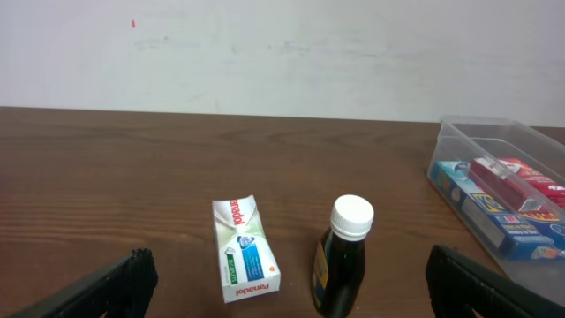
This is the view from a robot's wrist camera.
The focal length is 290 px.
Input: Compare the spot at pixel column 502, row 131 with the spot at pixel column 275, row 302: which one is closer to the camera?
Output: When the spot at pixel column 502, row 131 and the spot at pixel column 275, row 302 are compared by distance to the camera, the closer is the spot at pixel column 275, row 302.
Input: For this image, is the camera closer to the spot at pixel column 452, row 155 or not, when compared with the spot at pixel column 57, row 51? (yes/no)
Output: yes
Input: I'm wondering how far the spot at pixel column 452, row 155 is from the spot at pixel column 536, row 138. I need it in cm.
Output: Taking depth into account, the spot at pixel column 536, row 138 and the spot at pixel column 452, row 155 are 11.5 centimeters apart.
